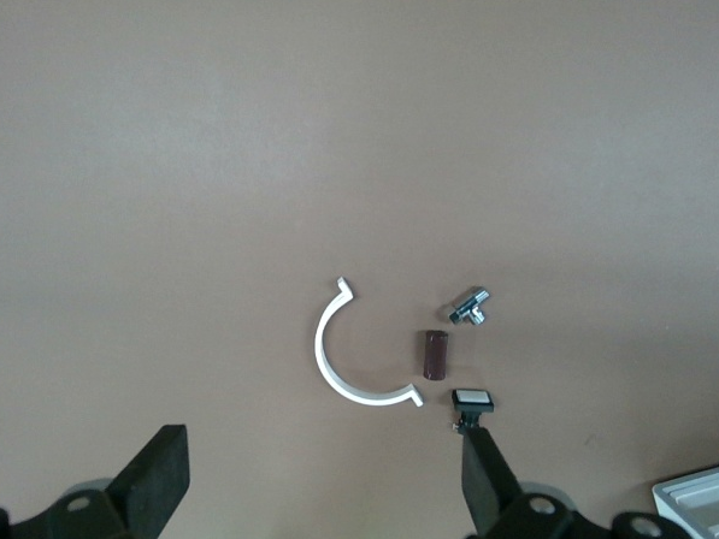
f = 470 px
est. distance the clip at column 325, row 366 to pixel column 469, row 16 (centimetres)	47
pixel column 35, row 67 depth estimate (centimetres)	58
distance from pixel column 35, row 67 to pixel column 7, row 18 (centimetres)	6
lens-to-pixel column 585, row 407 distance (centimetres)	64
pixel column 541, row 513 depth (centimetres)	10
